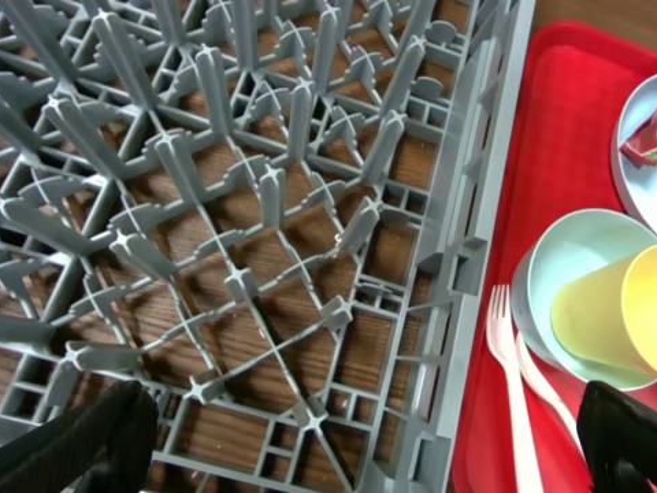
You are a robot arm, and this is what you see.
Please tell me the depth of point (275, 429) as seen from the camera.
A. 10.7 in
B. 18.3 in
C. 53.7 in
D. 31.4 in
A.

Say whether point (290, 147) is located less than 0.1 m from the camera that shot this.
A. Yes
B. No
B.

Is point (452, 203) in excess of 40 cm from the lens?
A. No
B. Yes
A.

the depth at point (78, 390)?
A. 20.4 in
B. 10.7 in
B.

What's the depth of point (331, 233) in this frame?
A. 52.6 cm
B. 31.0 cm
B.

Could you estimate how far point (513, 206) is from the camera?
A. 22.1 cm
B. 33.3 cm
B.

